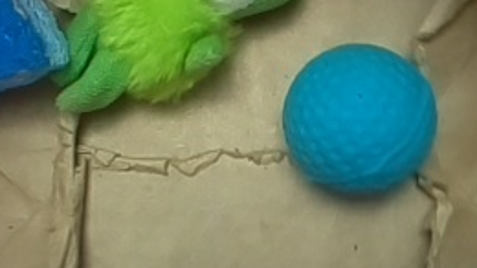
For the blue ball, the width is 3.9 cm.
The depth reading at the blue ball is 15.0 cm.
